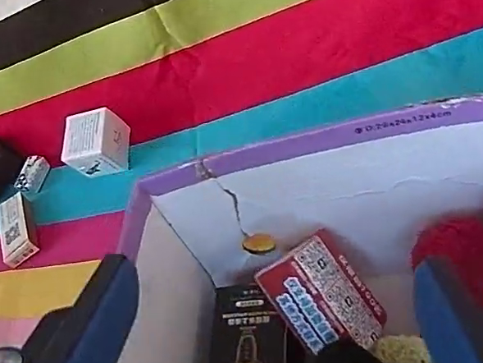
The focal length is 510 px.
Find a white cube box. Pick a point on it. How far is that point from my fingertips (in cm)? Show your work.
Where the fingertips would meet: at (282, 274), depth ~ 12.9 cm
White cube box: at (95, 139), depth ~ 37.6 cm
Ahead = object depth - fingertip depth = 37.6 - 12.9 = 24.7 cm
Right of the fingertips ~ -14.4 cm
Down from the fingertips ~ -3.4 cm
Distance = sqrt(ahead**2 + right**2 + down**2) = sqrt(24.7**2 + (-14.4)**2 + (-3.4)**2) = 28.8 cm
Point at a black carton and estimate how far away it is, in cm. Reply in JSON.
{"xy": [245, 346], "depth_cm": 22.7}
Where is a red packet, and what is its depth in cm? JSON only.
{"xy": [323, 293], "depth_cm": 21.4}
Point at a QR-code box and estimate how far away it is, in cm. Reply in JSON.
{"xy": [15, 229], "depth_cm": 36.9}
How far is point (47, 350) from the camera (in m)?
0.076
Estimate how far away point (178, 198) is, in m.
0.223
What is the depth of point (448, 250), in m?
0.221
